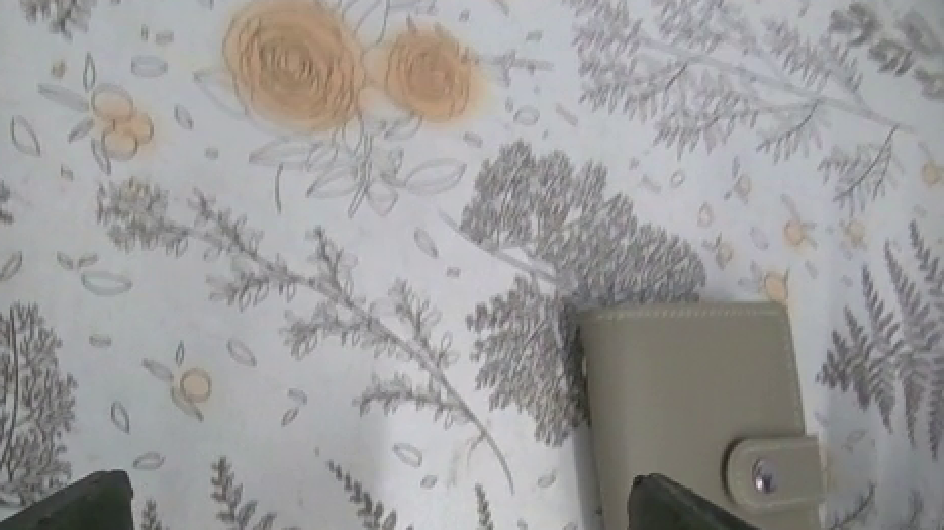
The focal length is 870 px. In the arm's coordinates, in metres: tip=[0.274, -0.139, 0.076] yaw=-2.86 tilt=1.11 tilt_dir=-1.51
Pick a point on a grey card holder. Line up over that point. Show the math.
Grey card holder: at (690, 363)
Going straight down, the gripper lands at: (267, 510)
Gap right in the picture ≈ 0.121 m
Gap up in the picture ≈ 0.045 m
Picture right, in the arm's axes = (cos(yaw), sin(yaw)) = (cos(-2.86), sin(-2.86)) = (-0.961, -0.278)
Picture up, in the arm's axes = (-sin(yaw), cos(yaw)) = (0.278, -0.961)
Move = gap right · picture right + gap up · picture up = 0.121 · (-0.961, -0.278) + 0.045 · (0.278, -0.961) = (-0.104, -0.077) m
Goal = tip + move = (0.274, -0.139) + (-0.104, -0.077) = (0.170, -0.216) m
Distance to move = √((-0.104)² + (-0.077)²) = 0.129 m
Lined up before the move (within 0.02 m)? 0.129 ≥ 0.02, so no
